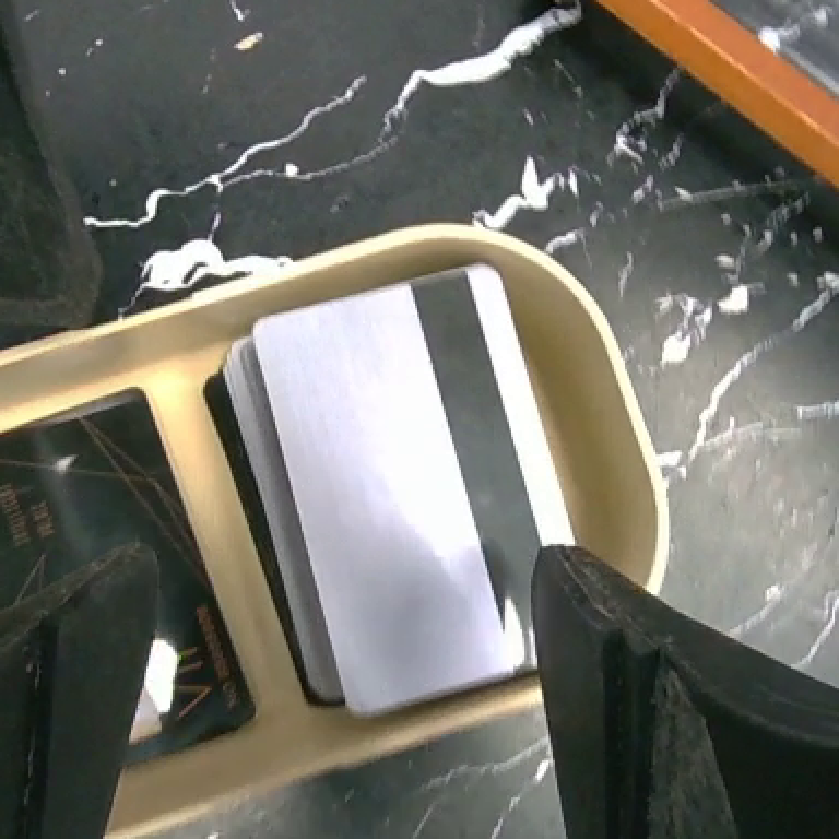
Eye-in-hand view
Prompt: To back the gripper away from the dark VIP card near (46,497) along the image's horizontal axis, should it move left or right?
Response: Right

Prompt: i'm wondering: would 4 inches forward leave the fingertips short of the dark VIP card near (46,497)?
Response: No

